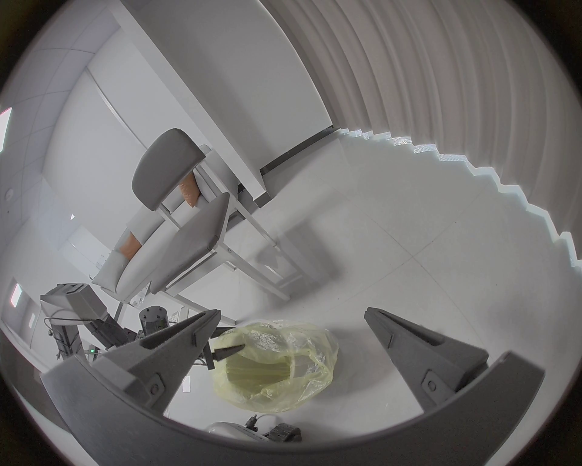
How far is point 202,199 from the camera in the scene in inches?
45.14

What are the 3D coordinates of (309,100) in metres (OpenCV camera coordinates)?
(0.221, -1.539, 1.493)

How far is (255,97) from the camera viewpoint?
1356 mm

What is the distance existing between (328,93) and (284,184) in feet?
3.74

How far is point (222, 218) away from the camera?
18.58 inches

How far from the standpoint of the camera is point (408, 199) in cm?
65.2

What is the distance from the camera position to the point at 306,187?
119.1cm

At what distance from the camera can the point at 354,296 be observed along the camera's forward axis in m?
0.53

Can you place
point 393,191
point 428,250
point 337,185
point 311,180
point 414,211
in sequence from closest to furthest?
point 428,250 → point 414,211 → point 393,191 → point 337,185 → point 311,180

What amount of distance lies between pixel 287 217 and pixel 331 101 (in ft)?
4.75

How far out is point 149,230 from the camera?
1.57 m

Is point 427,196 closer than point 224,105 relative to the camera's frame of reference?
Yes

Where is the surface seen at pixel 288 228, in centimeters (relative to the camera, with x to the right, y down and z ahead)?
(-1.2, -2.8, 97.5)

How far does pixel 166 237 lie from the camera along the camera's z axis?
1230 mm

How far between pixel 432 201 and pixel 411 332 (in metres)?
0.82

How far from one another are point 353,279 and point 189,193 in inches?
47.73

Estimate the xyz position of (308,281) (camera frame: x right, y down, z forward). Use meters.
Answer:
(0.080, 0.210, 0.670)

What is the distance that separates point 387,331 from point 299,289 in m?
0.63

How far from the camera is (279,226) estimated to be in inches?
40.94

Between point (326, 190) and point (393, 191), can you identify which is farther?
point (326, 190)

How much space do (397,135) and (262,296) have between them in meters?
1.46

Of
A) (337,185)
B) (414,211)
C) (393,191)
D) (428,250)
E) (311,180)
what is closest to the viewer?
(428,250)

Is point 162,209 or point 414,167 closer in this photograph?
point 162,209
